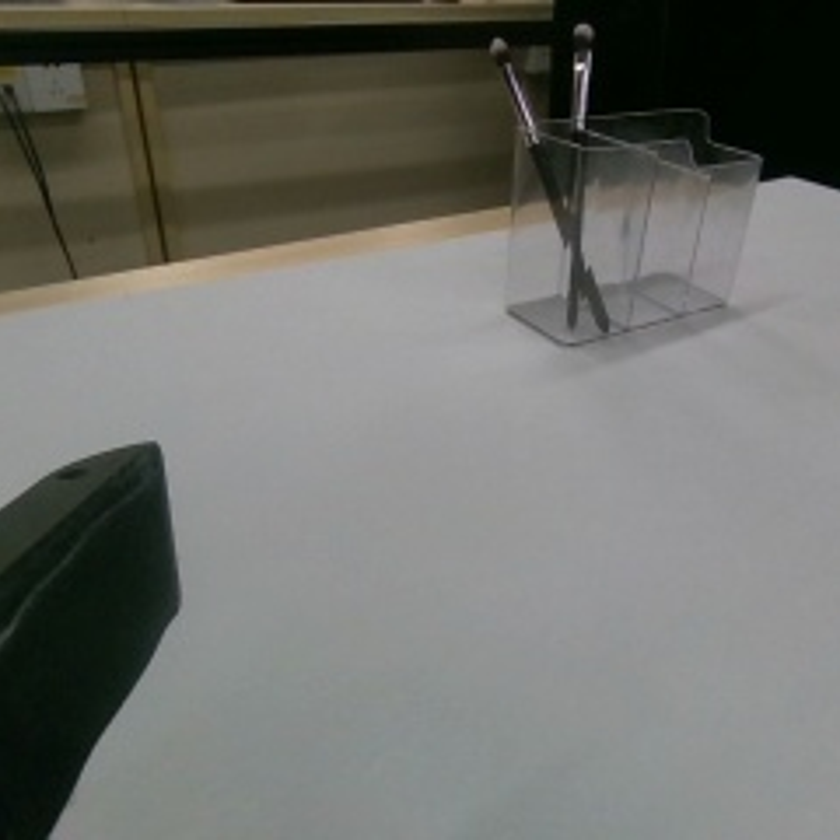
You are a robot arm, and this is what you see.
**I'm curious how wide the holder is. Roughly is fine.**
I'd say 0.13 m.

